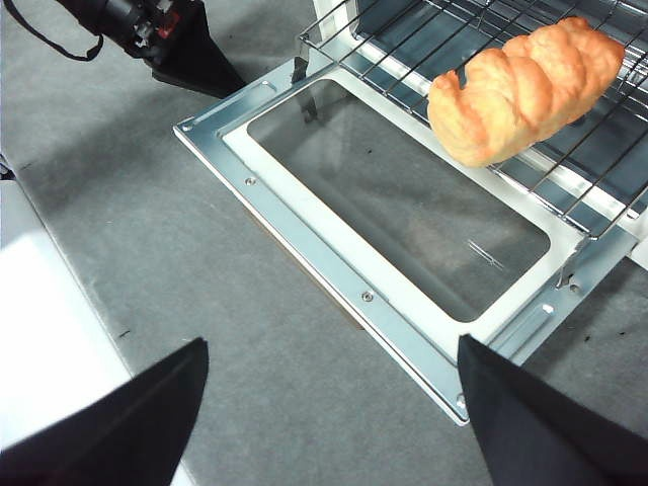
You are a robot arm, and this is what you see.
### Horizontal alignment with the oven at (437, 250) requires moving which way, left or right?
right

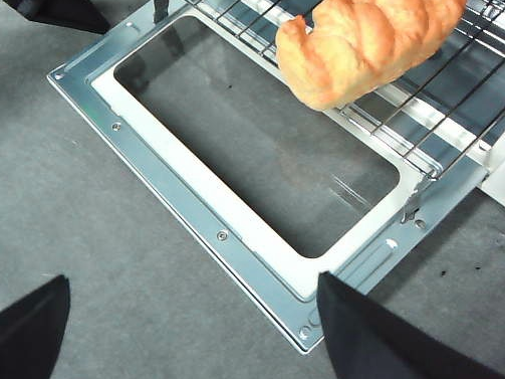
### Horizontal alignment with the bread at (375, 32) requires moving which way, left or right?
right

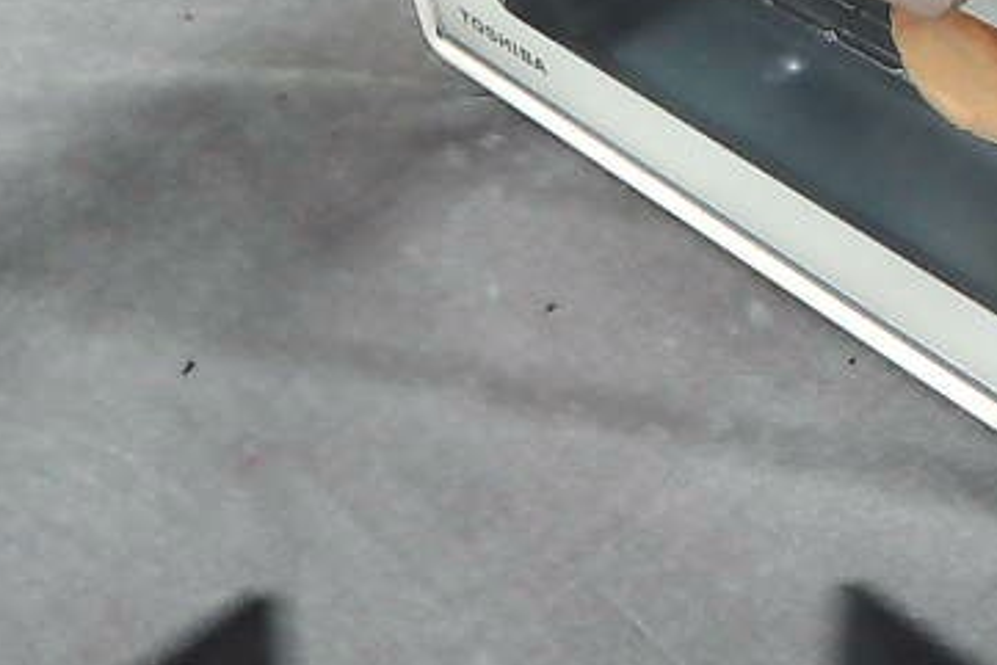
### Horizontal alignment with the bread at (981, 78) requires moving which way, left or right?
right

